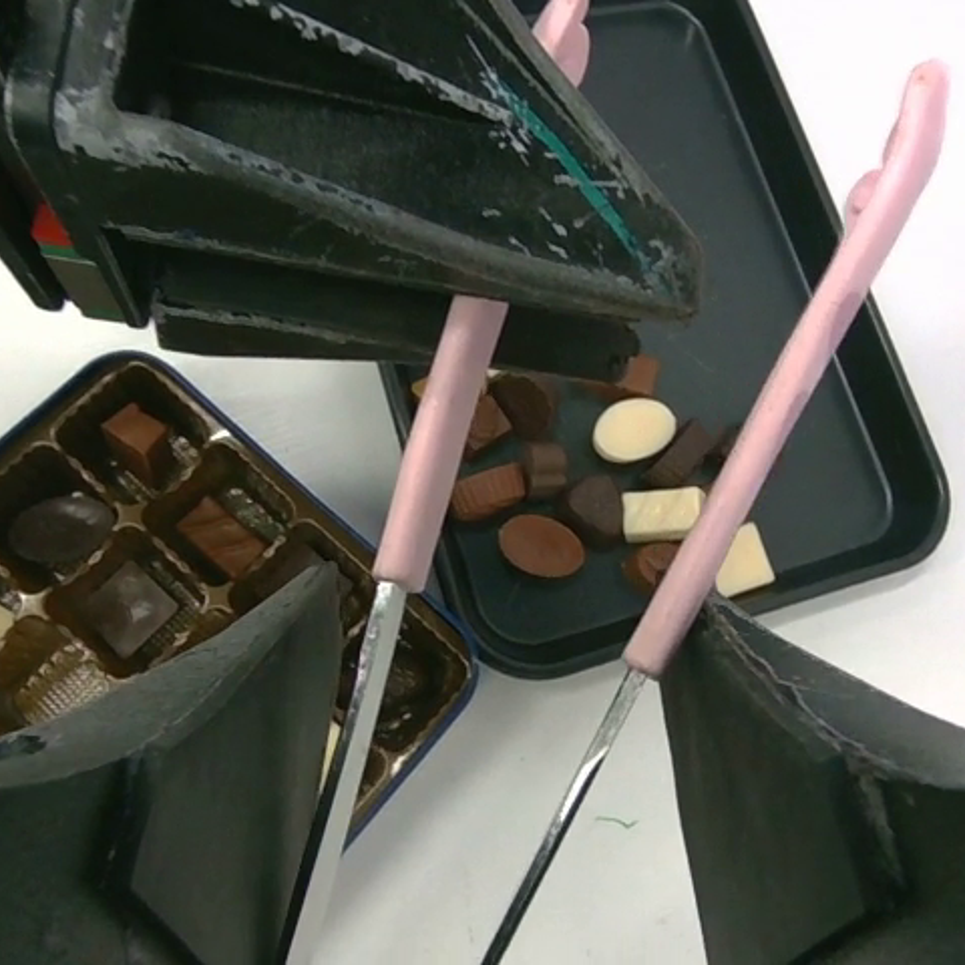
As seen from the wrist camera, should the dark tray at pixel [682, 85] be pushed left or right so that it lines up with the gripper?
=> Left
Right or left — which way should the gripper go to back away from the chocolate at pixel [541, 547]?
=> Left
If we drive the gripper forward 24 inches, do the fingertips go past the point where they'd be even with the dark tray at pixel [682, 85]? (Y/N)
=> Y
With respect to the picture, does the dark tray at pixel [682, 85] head down or up to reach the chocolate at pixel [541, 547]?
=> Down
